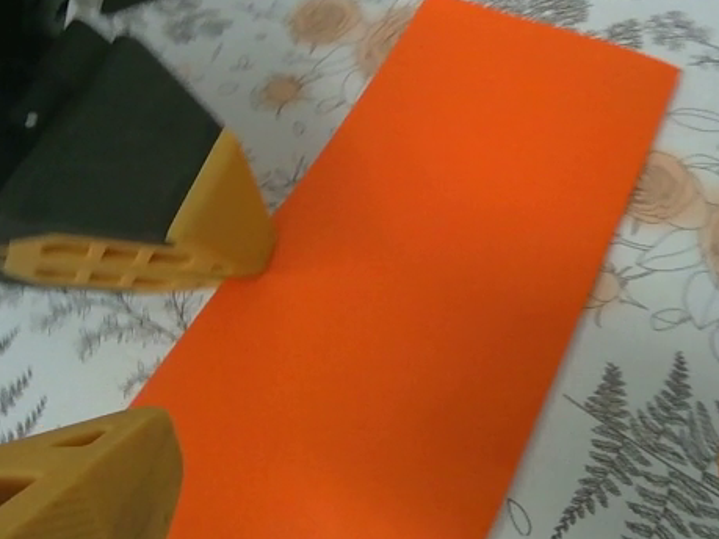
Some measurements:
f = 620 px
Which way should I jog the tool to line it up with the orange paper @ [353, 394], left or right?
Left, as far as I can tell.

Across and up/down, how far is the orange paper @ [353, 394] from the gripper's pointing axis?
Go 2.8 cm to the left and 5.7 cm down.

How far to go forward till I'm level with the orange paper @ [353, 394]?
Roughly 7.2 cm ahead of the tips.

